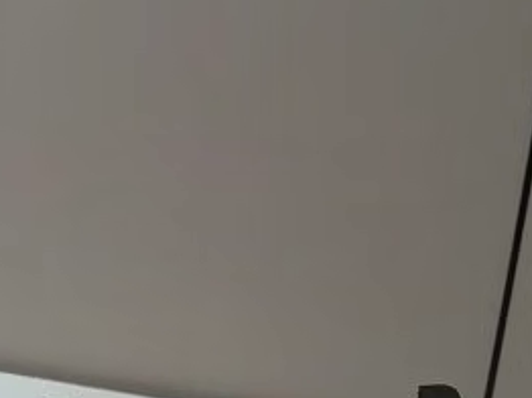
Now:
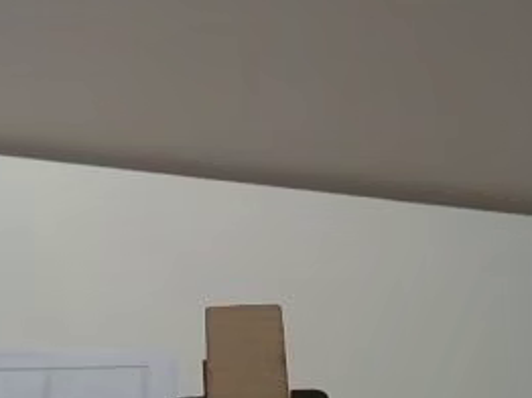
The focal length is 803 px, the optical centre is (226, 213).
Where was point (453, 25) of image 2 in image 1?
[314, 276]
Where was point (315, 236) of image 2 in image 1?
out of view
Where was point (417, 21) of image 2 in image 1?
[286, 272]
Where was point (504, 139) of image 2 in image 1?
[370, 372]
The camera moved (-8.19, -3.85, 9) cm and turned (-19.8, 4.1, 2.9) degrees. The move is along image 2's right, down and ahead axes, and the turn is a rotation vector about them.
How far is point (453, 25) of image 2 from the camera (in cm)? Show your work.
Match in image 1: (314, 276)
Lens distortion: small
Corrected for the turn = (314, 276) rotated by (19.8, -4.1, -2.9) degrees = (254, -10)
Shift in x = 254 - 453 = -199 px
Pixels from centre = 254 - 226 = 28 px
Depth = (focal length * move right - pixels from centre * move ahead) / shift = (803 * (-8.19) - 28 * 9) / (-199) = (-6576.57 - 252) / (-199) = -6828.57 / (-199) = 34.3 cm
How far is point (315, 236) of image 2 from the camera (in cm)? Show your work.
Match in image 1: out of view, so can't triangulate
Estimated depth: about 38.1 cm
